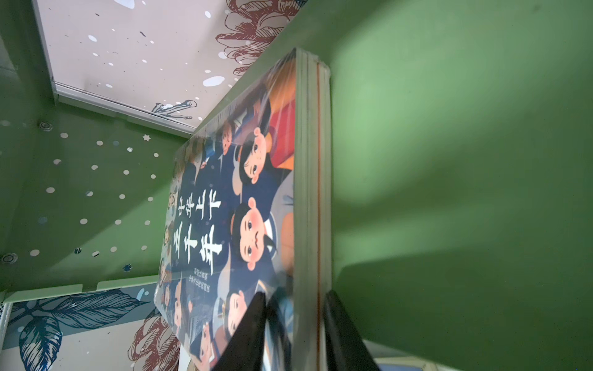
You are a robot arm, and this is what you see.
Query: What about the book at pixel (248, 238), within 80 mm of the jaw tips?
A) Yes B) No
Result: A)
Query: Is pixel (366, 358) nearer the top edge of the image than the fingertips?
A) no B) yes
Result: A)
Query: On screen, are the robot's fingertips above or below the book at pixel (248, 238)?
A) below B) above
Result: A)
